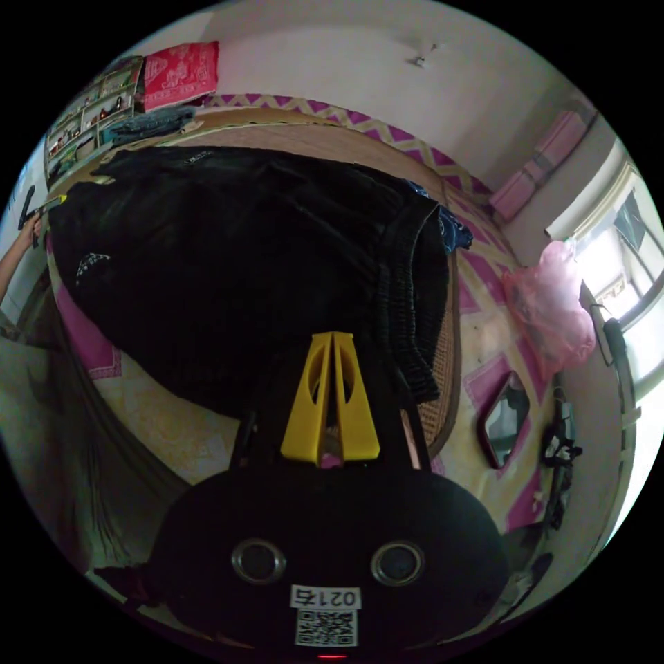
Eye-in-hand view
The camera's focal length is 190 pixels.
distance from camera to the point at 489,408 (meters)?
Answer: 0.281 m
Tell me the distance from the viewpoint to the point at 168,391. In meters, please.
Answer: 0.159 m
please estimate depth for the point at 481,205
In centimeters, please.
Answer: 129.3 cm
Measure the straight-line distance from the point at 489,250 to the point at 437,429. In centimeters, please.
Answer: 84.7 cm
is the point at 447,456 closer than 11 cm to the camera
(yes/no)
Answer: no
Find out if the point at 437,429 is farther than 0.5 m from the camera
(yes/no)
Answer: no
